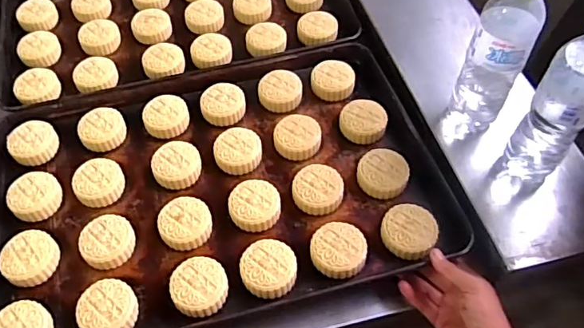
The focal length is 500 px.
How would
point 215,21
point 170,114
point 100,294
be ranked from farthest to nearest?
point 215,21 → point 170,114 → point 100,294

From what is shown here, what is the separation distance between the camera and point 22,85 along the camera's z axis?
76.6cm

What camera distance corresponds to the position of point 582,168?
67.9 cm

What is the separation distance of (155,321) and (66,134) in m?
0.33

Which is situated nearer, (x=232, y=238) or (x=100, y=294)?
(x=100, y=294)

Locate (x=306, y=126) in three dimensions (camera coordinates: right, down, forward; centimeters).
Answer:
(2.0, -5.4, 72.6)

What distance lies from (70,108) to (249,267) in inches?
15.64

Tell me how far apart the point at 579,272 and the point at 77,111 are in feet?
2.82

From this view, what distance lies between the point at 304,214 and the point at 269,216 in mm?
53

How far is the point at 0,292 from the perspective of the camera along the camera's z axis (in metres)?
0.60

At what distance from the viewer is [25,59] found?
81.4 cm

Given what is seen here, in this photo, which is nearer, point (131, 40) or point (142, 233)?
point (142, 233)

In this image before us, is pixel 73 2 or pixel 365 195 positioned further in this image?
pixel 73 2

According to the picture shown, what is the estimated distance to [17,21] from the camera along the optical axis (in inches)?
34.30

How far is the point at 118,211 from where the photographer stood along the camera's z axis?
675 millimetres

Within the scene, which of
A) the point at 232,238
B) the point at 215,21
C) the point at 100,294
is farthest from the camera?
the point at 215,21

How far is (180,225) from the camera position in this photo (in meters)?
0.63

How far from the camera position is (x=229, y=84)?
774 millimetres

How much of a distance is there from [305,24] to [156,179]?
375mm

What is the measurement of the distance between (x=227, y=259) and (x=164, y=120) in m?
0.24

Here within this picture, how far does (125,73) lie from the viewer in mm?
827

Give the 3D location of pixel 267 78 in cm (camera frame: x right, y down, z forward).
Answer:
(-3.9, -13.3, 77.8)

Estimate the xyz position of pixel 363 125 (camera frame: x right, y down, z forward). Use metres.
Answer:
(0.102, -0.055, 0.723)
